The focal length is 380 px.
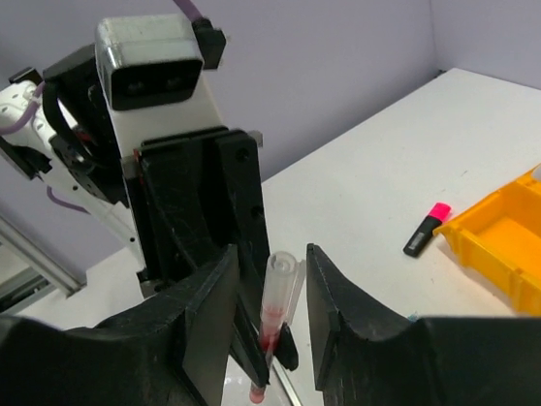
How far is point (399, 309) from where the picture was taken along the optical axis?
19.99 inches

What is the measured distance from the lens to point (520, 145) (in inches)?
25.22

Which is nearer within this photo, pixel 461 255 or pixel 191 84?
pixel 191 84

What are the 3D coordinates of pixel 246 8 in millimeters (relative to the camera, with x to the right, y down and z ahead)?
(-44, -364, 711)

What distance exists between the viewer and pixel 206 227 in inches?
7.60

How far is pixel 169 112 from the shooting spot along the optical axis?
19.8cm

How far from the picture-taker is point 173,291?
9.7 centimetres

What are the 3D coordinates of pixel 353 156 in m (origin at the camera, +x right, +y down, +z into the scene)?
(0.175, -0.098, 0.797)

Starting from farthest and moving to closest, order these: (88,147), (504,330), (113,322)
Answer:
1. (88,147)
2. (113,322)
3. (504,330)

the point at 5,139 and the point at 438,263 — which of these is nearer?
the point at 5,139

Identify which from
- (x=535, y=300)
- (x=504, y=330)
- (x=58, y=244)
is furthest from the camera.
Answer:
(x=58, y=244)

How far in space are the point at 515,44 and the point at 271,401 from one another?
786 millimetres

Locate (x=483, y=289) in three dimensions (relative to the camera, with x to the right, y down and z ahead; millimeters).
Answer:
(278, 113, 483)

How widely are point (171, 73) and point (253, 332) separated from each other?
127mm

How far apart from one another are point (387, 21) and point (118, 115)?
821 mm

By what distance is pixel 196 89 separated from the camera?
20.0 centimetres

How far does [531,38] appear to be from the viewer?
0.690 metres

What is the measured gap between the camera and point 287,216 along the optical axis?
2.414ft

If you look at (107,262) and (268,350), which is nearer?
(268,350)

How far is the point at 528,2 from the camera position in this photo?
26.02 inches

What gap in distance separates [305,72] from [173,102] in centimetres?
67.9

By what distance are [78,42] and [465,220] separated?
0.661m

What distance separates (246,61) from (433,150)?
40.6cm
